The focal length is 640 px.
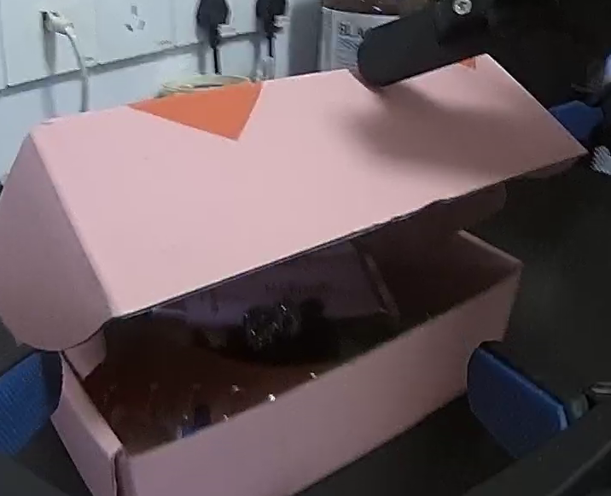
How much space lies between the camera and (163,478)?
173 mm

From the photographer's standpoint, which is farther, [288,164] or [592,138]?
[592,138]

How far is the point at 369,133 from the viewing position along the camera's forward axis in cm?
17.4

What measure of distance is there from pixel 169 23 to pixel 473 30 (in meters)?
0.428

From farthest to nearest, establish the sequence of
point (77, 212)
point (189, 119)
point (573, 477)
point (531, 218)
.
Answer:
point (531, 218)
point (189, 119)
point (77, 212)
point (573, 477)

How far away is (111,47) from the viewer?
0.491 meters

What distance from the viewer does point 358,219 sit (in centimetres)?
15.3

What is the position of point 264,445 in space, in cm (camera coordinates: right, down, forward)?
(-1.2, 6.2, 19.3)

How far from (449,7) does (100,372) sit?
0.570ft

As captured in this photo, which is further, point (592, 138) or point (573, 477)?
point (592, 138)

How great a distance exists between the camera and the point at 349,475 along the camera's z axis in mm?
228

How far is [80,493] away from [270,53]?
1.736ft

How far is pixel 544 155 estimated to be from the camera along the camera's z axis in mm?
198

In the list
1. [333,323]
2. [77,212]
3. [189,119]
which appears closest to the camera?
[77,212]

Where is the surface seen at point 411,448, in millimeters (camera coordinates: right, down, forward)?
(42, 79, 240)

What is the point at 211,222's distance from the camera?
14.0 cm

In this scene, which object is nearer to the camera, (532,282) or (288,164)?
(288,164)

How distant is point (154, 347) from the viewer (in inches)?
9.53

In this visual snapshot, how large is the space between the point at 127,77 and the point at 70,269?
428mm

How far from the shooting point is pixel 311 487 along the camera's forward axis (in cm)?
22.2

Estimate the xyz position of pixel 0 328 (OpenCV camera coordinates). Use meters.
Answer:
(-0.151, 0.042, 0.291)

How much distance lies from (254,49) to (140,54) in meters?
0.152

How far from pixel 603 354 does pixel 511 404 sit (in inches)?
8.00
